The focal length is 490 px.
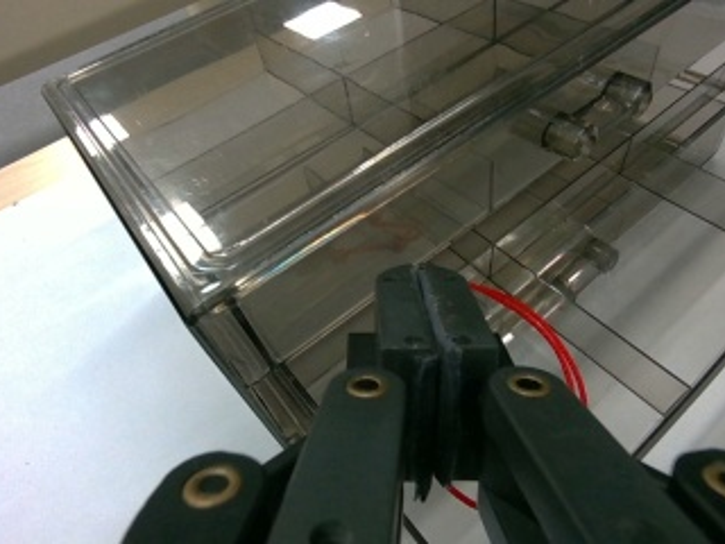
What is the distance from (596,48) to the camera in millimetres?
123

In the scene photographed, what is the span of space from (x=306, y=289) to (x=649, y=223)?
0.608 ft

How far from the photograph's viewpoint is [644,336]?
185 millimetres

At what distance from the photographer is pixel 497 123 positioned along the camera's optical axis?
11.4 cm

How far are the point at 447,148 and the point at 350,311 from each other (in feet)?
0.138

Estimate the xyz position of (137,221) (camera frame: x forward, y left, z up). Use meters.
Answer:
(0.108, 0.049, 0.011)

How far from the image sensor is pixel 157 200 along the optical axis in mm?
111

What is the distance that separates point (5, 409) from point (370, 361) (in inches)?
8.01

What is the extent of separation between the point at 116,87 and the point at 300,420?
132 millimetres

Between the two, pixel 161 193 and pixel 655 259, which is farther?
pixel 655 259

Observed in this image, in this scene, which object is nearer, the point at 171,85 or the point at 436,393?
the point at 436,393

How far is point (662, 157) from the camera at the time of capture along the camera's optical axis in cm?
20.4

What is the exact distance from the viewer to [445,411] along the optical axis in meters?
0.079

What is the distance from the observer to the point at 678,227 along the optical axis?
216 millimetres

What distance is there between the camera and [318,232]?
3.83 inches

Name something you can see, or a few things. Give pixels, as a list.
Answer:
- thin red ring (556,343)
- drawer fronts (619,261)

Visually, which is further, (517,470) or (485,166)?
(485,166)

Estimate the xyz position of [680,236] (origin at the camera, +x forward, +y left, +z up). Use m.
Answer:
(0.213, -0.141, 0.016)
